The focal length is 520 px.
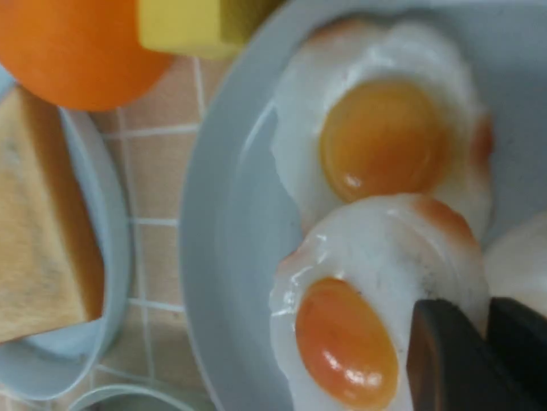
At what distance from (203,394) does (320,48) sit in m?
0.154

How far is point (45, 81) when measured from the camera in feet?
0.607

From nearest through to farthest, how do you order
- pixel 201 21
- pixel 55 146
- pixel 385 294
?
pixel 385 294 → pixel 201 21 → pixel 55 146

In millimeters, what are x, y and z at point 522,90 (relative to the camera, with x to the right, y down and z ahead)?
(66, -30, 140)

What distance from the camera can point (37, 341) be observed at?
0.994 feet

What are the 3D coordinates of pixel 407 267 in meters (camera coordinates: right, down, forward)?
(0.031, 0.014, 0.122)

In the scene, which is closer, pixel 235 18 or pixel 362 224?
pixel 362 224

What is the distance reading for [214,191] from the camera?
19.4cm

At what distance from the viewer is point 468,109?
0.144m

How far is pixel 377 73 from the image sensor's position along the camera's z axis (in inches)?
6.02

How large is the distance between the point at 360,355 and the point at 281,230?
0.070 m

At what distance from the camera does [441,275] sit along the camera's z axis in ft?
0.380

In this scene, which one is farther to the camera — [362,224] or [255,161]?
[255,161]

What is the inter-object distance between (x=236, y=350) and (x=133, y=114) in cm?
11.3

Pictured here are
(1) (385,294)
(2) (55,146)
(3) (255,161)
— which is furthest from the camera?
(2) (55,146)

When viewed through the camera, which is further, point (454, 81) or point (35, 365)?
point (35, 365)

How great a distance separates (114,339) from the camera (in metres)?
0.260

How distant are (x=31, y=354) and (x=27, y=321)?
0.137 feet

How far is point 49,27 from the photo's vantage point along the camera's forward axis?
0.555ft

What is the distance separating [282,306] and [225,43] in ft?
0.267

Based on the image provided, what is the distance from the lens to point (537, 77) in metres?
0.137

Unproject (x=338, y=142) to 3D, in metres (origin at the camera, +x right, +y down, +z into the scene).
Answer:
(0.020, -0.020, 0.165)

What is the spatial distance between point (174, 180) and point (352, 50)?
102 mm
